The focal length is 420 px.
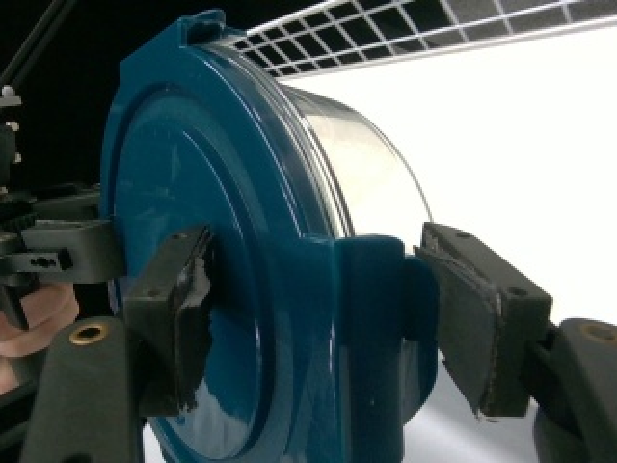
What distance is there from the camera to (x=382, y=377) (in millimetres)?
81

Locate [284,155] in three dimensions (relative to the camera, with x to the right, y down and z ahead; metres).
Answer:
(-0.005, -0.015, 0.083)

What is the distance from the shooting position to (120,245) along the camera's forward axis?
0.178m

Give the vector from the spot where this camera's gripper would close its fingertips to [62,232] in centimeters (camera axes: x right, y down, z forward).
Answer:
(-9.6, -0.6, 4.2)

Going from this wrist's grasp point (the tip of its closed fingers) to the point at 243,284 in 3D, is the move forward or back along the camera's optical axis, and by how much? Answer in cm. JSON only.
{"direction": "back", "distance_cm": 2.2}

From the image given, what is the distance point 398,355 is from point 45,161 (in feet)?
3.748

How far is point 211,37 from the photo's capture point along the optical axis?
109 mm

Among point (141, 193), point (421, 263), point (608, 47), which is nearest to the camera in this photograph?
point (421, 263)

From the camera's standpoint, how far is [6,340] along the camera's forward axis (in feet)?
0.707

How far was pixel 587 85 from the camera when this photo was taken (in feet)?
0.643

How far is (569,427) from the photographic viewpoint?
64 millimetres

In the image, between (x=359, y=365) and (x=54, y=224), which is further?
(x=54, y=224)

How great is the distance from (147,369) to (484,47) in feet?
0.769

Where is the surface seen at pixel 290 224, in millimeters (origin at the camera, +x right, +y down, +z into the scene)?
(-4, -1, 81)

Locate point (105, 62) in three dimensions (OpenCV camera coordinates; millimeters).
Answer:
(-520, -432, 1033)

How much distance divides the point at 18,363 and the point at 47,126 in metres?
0.932

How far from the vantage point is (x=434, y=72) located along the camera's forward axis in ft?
0.832

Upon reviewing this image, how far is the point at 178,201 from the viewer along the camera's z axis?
120 millimetres

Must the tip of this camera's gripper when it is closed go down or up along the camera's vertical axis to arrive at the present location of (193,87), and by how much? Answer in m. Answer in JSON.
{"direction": "up", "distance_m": 0.041}

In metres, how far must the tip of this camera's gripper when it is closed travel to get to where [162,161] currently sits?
0.058

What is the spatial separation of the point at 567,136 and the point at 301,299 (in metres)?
0.188

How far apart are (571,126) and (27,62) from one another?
106.5 cm

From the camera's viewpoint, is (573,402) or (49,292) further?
(49,292)

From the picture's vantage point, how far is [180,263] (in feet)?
0.259

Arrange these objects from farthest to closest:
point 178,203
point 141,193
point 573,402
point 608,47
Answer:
point 608,47 → point 141,193 → point 178,203 → point 573,402

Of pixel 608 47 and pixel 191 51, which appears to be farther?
pixel 608 47
